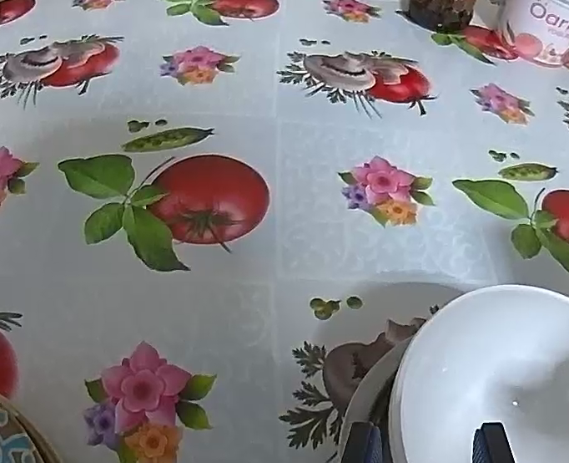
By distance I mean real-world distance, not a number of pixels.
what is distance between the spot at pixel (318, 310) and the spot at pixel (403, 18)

roughly 0.348 metres

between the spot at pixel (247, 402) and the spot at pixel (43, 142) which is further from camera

the spot at pixel (43, 142)

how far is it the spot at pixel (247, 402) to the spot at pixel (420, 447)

roughly 0.093 metres

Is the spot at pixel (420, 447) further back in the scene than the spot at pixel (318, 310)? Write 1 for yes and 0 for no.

0

